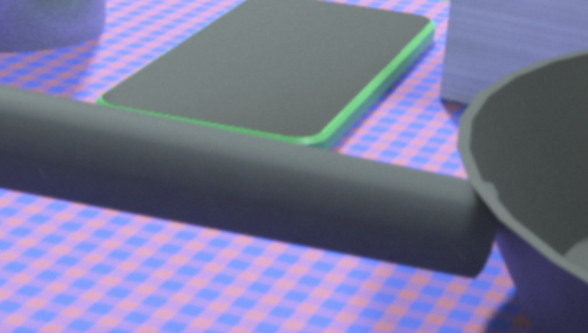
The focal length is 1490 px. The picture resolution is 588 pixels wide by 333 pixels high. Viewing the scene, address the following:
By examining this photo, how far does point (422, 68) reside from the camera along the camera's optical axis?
55.6 cm

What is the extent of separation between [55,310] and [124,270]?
0.028 meters

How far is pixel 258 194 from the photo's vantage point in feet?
1.028

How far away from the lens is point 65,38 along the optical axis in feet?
1.806

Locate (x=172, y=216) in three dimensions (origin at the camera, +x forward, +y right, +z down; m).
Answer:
(0.315, -0.026, 0.010)

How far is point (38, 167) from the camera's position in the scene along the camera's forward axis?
30.5 centimetres

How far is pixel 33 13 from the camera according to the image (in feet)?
1.768

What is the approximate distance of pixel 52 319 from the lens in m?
0.351

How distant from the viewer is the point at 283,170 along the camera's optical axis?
315mm

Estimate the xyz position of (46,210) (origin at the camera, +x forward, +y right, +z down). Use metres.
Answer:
(0.411, -0.068, 0.012)

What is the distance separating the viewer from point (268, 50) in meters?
0.536

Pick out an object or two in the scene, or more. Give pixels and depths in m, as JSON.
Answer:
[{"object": "phone", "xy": [278, 68], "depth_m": 0.518}]
